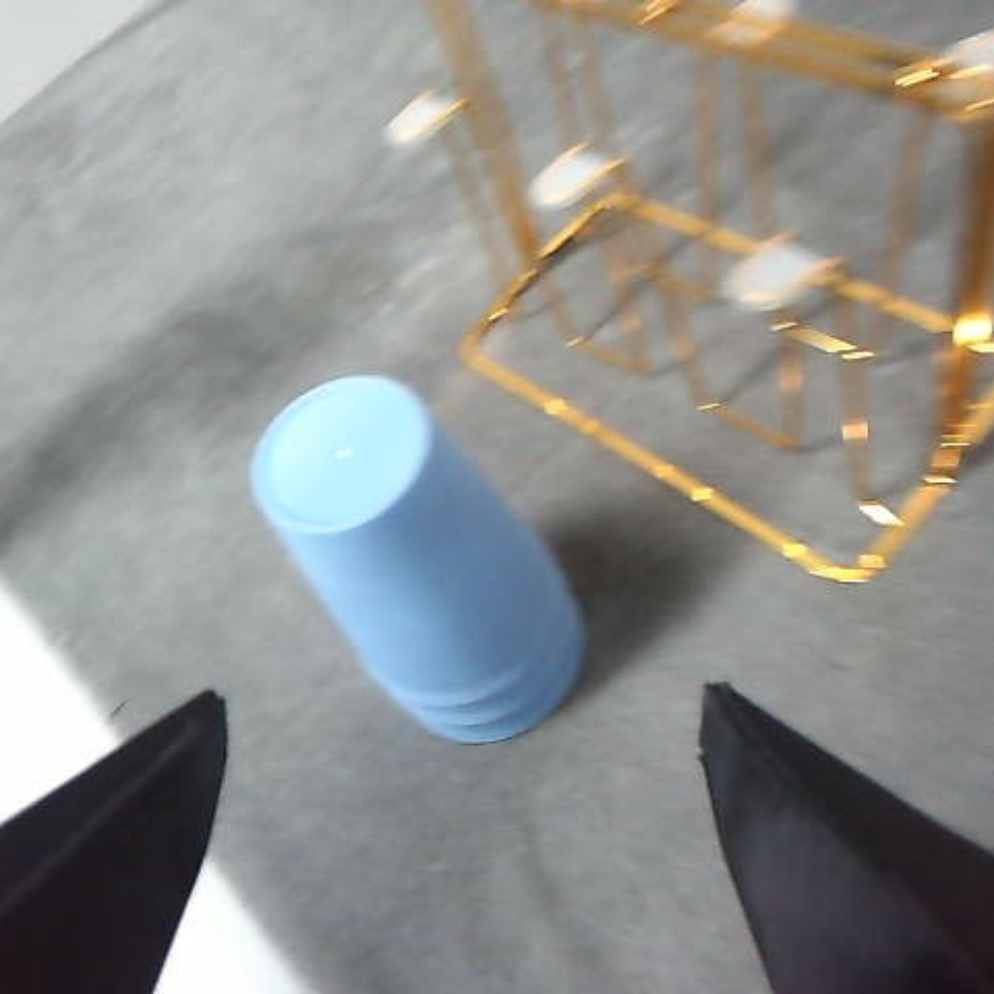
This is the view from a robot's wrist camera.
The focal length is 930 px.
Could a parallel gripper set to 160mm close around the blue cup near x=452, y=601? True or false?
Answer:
True.
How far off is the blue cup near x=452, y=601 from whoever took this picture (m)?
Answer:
Approximately 0.303m.
